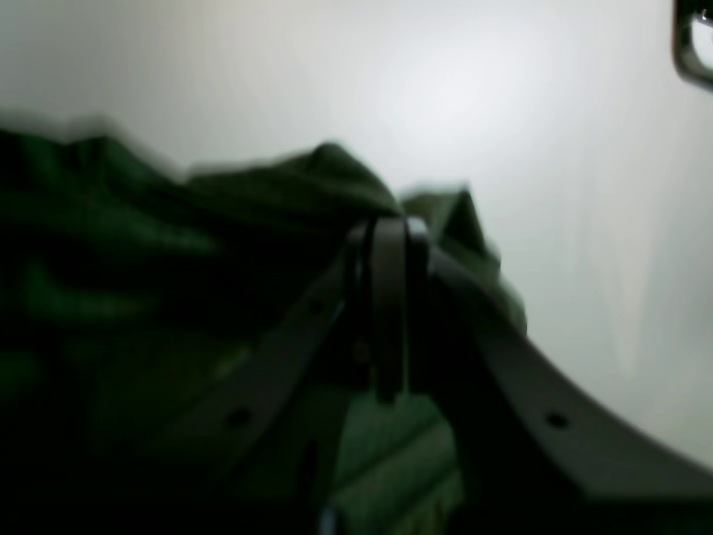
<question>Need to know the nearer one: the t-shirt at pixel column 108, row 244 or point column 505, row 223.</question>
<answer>t-shirt at pixel column 108, row 244</answer>
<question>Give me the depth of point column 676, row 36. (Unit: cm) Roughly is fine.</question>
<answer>30</answer>
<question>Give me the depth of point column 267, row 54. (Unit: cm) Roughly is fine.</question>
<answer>17</answer>
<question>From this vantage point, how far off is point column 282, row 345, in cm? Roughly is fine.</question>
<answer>8</answer>
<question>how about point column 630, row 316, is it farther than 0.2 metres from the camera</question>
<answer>Yes</answer>
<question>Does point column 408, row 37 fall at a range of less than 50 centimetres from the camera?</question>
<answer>Yes</answer>
